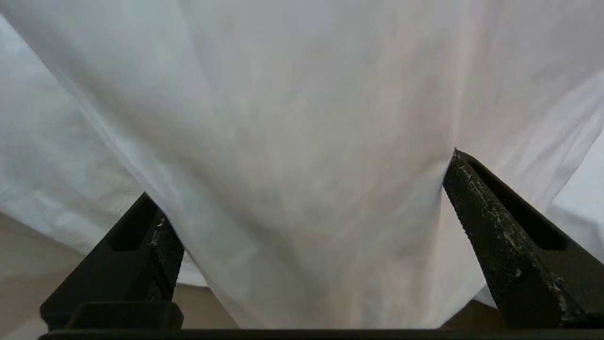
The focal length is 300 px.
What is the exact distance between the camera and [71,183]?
441mm

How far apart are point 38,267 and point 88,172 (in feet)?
1.364

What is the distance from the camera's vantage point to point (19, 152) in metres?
0.437

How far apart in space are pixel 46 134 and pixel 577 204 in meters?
0.630

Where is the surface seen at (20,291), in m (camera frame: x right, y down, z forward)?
(-0.591, 0.254, 0.631)

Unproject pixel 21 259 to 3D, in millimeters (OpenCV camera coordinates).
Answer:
(-628, 201, 670)

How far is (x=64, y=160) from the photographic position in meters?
0.423

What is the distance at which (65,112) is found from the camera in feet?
1.279

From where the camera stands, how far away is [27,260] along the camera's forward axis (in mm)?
670

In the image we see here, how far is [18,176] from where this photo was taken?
1.539 ft

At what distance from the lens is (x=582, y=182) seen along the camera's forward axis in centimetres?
29.5

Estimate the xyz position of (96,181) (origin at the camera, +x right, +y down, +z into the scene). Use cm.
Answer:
(-29.8, 1.6, 43.5)

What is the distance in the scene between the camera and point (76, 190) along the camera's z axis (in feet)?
1.465

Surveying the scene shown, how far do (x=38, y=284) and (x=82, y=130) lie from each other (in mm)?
470

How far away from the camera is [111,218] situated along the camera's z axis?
463 millimetres

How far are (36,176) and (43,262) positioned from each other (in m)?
0.345
